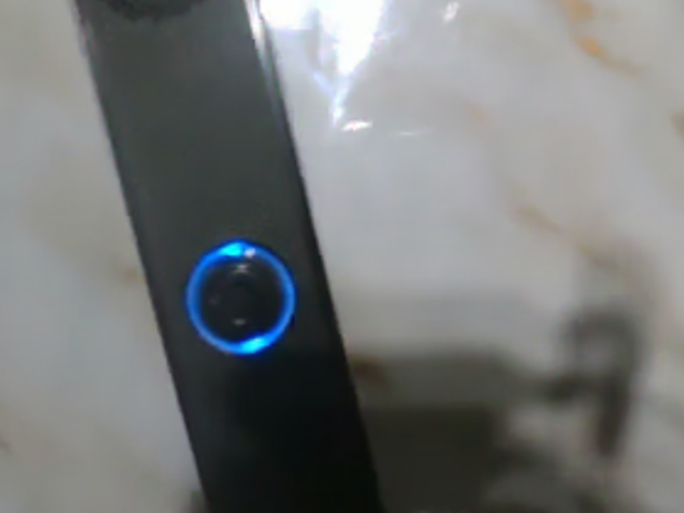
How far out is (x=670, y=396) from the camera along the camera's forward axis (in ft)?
1.410

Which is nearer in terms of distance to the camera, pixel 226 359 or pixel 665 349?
pixel 226 359

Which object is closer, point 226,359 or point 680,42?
point 226,359

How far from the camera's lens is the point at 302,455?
1.228ft

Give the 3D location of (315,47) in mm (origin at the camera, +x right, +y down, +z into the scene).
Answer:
(-10, -77, 416)

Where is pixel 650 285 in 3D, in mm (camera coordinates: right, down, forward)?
(116, 11, 426)

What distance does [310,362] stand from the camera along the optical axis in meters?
0.371

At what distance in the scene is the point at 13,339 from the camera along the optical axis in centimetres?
42.3

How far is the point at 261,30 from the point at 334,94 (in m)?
0.061

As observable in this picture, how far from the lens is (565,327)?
0.426m

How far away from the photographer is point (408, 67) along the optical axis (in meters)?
0.417

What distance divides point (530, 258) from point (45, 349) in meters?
0.189

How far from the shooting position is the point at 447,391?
42.7 cm

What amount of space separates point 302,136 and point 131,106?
0.079 metres

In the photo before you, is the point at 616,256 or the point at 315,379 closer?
the point at 315,379

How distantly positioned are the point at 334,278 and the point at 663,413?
0.444 feet

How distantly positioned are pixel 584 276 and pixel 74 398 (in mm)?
201

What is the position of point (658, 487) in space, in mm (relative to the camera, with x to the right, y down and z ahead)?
(121, 89, 433)

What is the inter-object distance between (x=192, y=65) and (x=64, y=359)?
5.26 inches

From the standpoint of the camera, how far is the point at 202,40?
35.9 cm

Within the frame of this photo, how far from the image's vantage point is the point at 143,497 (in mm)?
428
